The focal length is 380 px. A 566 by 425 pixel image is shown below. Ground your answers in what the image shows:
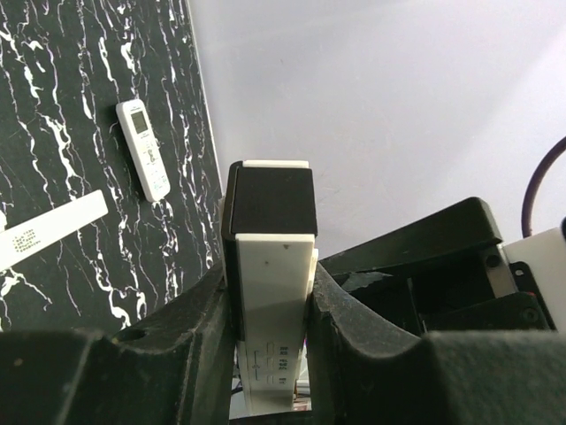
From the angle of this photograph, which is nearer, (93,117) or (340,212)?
(93,117)

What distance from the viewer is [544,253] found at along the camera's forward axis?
0.560 feet

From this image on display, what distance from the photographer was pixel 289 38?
765 mm

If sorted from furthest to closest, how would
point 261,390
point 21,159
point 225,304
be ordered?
point 21,159
point 261,390
point 225,304

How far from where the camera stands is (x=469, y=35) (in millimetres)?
697

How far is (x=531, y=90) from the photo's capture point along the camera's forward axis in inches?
27.18

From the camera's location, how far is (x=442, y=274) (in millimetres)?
188

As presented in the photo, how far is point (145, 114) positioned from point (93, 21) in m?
0.12

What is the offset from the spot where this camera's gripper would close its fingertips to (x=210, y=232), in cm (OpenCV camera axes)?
(-12.9, 1.8, 56.2)

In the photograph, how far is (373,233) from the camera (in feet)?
2.65

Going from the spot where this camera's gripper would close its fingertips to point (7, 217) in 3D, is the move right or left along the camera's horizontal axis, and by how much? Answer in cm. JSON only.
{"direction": "left", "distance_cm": 22.8}

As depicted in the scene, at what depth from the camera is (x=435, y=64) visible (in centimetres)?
71.9

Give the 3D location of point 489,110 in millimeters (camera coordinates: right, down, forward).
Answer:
(383, -189, 713)

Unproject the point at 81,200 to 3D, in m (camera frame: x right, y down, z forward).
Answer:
(-0.214, -0.013, 0.401)

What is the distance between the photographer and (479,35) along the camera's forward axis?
0.69m

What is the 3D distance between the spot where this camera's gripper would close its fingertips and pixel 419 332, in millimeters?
86

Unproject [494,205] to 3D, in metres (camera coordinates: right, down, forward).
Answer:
(0.411, -0.013, 0.746)

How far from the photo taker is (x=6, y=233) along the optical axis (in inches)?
12.27

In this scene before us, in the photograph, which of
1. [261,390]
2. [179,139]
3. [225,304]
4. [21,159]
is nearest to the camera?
[225,304]

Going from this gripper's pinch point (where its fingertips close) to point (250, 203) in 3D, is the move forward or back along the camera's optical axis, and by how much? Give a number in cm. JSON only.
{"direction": "back", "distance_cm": 5.3}

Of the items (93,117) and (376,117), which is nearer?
(93,117)

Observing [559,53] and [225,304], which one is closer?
[225,304]

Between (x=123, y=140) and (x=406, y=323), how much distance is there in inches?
16.62

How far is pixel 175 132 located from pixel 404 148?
43.8cm

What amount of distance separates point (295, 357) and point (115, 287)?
37.0 cm

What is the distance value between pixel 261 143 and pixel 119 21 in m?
0.38

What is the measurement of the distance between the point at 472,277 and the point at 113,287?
38.5 centimetres
